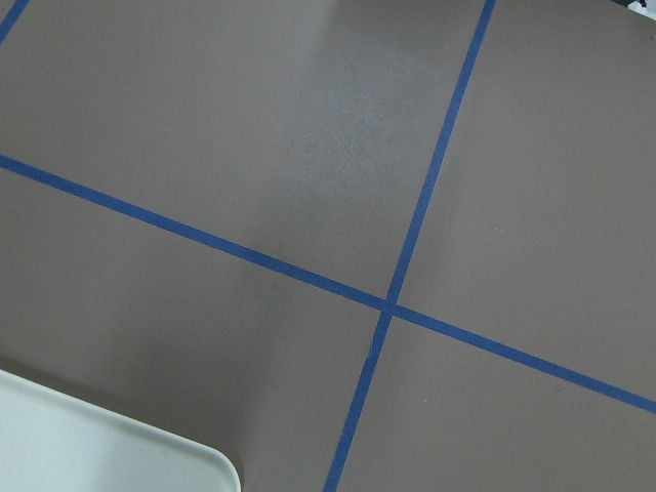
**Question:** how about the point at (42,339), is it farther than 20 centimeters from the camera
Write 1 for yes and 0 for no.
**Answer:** 1

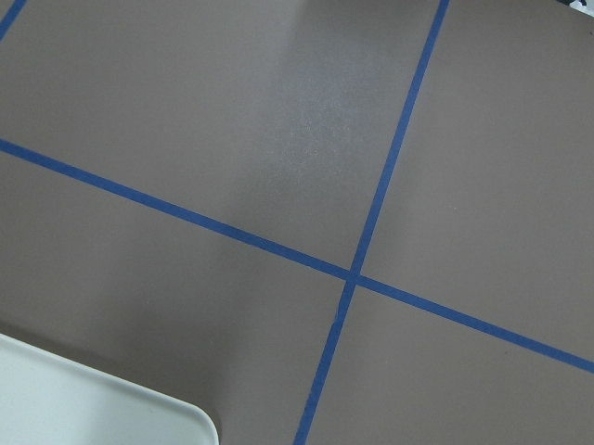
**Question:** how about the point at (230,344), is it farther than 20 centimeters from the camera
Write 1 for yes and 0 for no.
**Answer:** 1

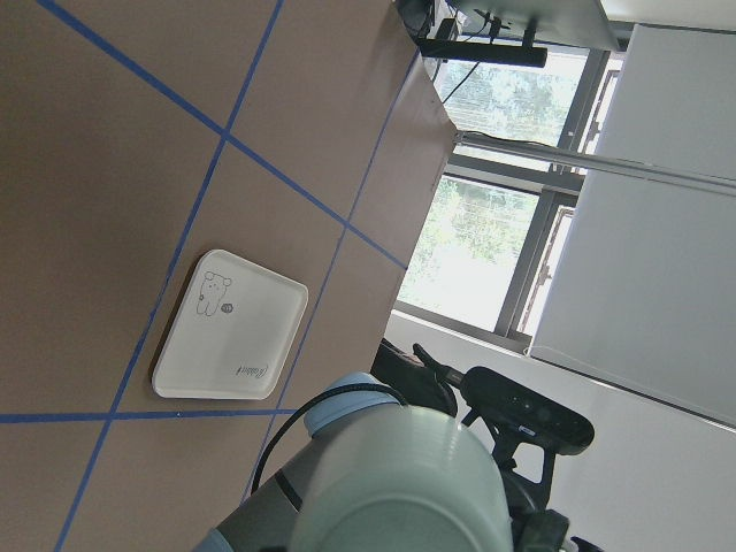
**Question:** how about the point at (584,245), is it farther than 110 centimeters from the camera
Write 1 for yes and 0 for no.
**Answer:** 1

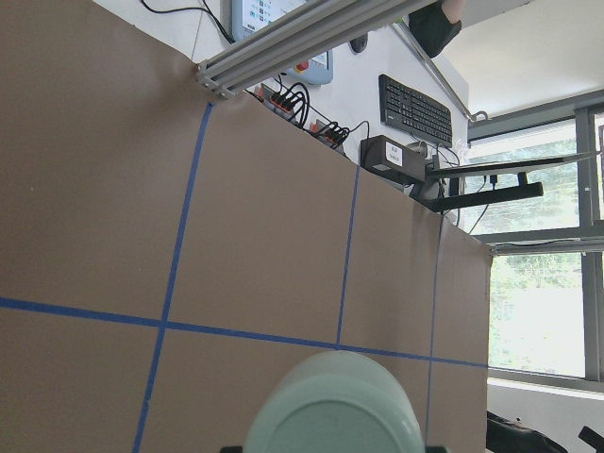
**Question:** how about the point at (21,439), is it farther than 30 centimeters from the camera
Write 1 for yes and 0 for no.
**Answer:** 1

